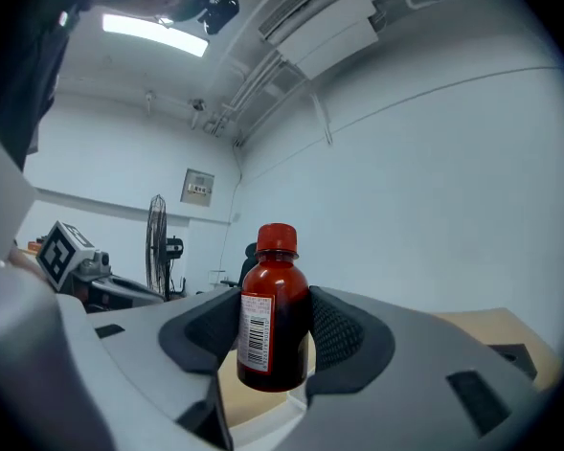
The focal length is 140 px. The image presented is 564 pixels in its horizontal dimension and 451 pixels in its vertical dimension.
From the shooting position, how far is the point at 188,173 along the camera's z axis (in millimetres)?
1869

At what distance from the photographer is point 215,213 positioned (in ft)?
7.119

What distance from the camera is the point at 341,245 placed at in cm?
101.5

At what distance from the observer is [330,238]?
108.6cm

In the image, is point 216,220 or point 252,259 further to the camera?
point 216,220

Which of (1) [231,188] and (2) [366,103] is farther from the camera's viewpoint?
(1) [231,188]

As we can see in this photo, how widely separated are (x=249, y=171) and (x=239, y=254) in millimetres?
1305

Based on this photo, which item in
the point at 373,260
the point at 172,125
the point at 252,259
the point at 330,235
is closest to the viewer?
the point at 373,260

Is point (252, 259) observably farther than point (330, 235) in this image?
Yes

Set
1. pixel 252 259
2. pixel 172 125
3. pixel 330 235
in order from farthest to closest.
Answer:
pixel 172 125 → pixel 252 259 → pixel 330 235

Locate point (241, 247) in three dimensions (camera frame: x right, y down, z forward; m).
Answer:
(-0.578, 0.322, 2.034)

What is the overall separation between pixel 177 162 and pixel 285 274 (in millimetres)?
2470

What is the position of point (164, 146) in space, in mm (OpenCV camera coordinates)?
(-1746, -1152, 1584)

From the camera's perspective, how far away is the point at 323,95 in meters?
1.214

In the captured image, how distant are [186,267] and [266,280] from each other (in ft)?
7.533

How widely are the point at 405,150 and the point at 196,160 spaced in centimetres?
256.1

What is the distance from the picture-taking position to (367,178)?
2.952ft

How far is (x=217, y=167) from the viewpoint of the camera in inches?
86.74

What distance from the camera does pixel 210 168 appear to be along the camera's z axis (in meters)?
2.111

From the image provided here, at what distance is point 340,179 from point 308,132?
2.319 ft

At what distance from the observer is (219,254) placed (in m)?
2.204

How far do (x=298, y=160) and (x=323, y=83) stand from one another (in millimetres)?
1033

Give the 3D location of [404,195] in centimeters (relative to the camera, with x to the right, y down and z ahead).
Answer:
(74.5, -16.8, 71.5)
